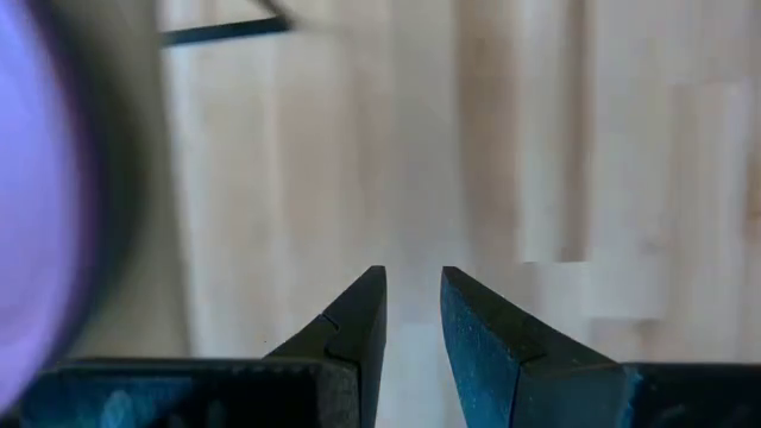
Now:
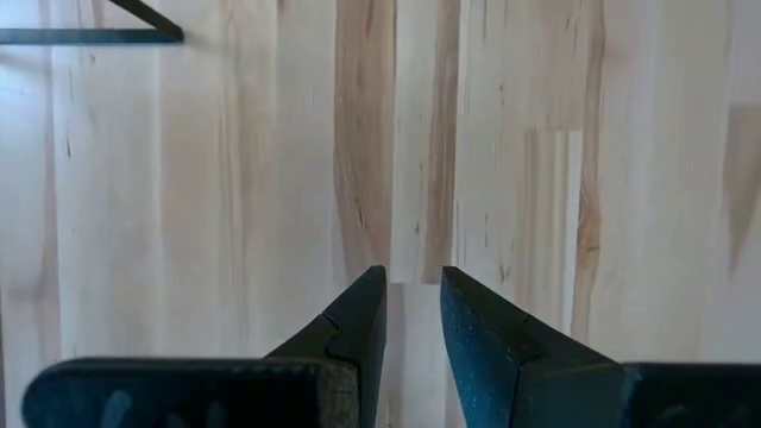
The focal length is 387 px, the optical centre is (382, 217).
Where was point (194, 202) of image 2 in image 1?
[312, 192]
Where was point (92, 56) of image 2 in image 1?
[205, 53]
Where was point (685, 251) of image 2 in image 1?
out of view
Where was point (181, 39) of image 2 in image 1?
[293, 26]
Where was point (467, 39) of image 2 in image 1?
out of view
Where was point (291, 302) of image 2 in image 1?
[417, 288]
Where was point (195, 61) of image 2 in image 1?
[306, 48]
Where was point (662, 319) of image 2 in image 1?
out of view
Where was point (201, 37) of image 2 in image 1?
[312, 21]
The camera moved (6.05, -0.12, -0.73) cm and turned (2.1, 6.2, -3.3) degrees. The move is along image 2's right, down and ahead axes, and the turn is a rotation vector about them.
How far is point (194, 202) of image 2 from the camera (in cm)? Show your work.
Match in image 1: (312, 192)
Lens distortion: small
Corrected for the turn = (312, 192) rotated by (-2.1, -6.2, 3.3) degrees = (269, 200)
Disparity in x = 269 - 194 = 75 px
Pixels from centre = 269 - 382 = -113 px
Depth = (focal length * move right - pixels from centre * move ahead) / disparity = (387 * 6.05 - (-113) * (-0.73)) / 75 = (2341.35 - 82.49) / 75 = 2258.86 / 75 = 30.1 cm
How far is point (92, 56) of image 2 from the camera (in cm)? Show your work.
Match in image 1: (205, 53)
Lens distortion: small
Corrected for the turn = (205, 53) rotated by (-2.1, -6.2, 3.3) degrees = (165, 49)
Disparity in x = 165 - 92 = 73 px
Pixels from centre = 165 - 382 = -217 px
Depth = (focal length * move right - pixels from centre * move ahead) / disparity = (387 * 6.05 - (-217) * (-0.73)) / 73 = (2341.35 - 158.41) / 73 = 2182.94 / 73 = 29.9 cm
